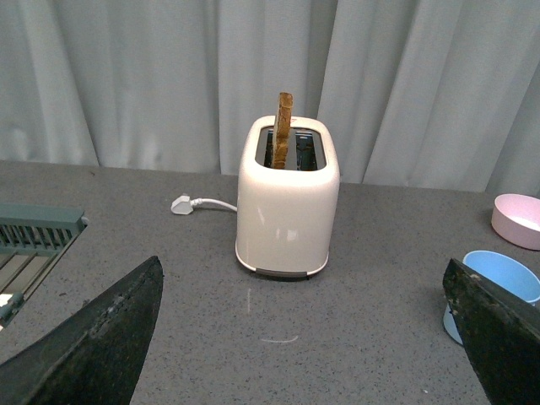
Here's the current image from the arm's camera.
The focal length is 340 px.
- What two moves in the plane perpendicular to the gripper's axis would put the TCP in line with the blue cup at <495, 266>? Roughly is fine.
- Right by 11 in and down by 8 in
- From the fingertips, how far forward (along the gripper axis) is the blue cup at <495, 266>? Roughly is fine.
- 10 in
